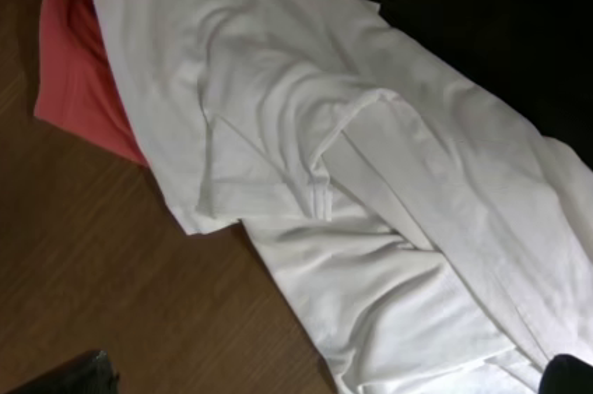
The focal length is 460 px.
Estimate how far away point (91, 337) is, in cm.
28.7
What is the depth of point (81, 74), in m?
0.28
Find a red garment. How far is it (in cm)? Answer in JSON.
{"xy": [77, 101], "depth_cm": 28.7}
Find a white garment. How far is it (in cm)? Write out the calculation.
Position in the image: (488, 266)
Edges: (320, 350), (509, 109)
Size in pixels = sqrt((509 - 320)^2 + (350 - 109)^2) = 306 px
Real size ≈ 19.9 cm
Distance from the camera = focal length * real size / size in pixels = 460 * 19.9 / 306 = 29.9 cm
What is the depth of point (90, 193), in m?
0.29
